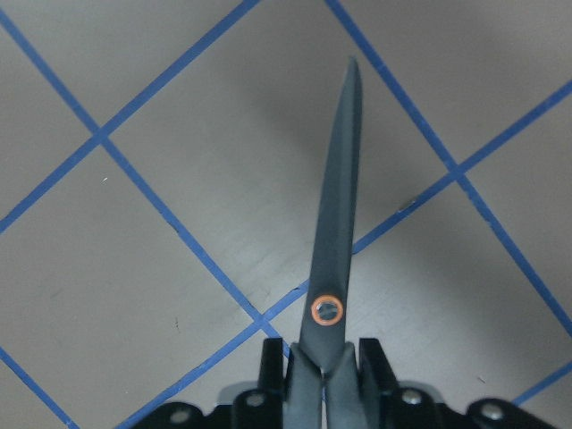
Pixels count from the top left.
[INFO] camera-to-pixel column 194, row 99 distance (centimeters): 38.4
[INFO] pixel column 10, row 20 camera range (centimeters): 37.5
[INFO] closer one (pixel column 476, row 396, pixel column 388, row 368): pixel column 388, row 368
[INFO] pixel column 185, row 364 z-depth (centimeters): 43.2
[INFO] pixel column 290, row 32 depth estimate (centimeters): 37.1
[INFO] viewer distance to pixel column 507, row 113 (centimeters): 37.9
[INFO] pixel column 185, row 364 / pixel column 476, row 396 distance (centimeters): 30.6
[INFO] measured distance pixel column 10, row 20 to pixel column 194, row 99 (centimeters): 18.2
